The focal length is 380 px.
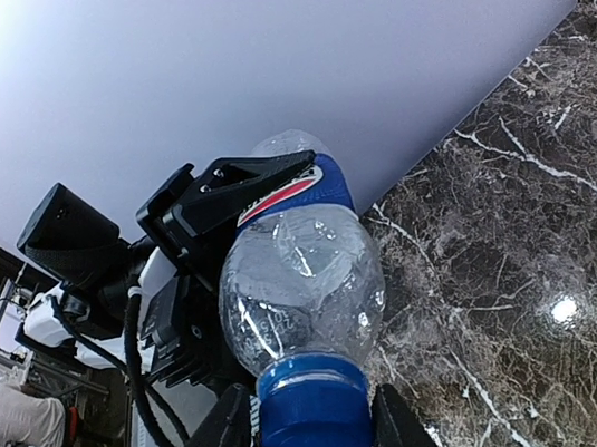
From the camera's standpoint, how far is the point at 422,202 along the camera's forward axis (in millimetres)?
481

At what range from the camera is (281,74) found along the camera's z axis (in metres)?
0.466

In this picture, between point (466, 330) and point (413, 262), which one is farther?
point (413, 262)

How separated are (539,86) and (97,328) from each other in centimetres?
57.3

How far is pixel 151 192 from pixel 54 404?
240.6 cm

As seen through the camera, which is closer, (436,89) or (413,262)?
(413,262)

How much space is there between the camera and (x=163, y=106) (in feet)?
1.507

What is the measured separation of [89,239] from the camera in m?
0.235

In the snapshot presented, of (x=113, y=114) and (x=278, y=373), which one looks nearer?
(x=278, y=373)

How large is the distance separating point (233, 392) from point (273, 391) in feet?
0.033

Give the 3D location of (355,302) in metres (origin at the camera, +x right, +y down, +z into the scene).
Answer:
(0.018, 0.026, 0.120)

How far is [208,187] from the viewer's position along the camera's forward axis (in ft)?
0.704

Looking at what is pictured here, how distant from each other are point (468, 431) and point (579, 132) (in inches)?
13.41

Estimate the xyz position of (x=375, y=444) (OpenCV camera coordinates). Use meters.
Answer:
(0.019, 0.056, 0.084)

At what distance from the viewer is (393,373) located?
38.5cm

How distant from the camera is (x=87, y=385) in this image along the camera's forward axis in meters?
2.921

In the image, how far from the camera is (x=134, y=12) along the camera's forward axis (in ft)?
1.253

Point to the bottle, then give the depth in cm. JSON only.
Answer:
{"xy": [299, 275], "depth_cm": 13.0}
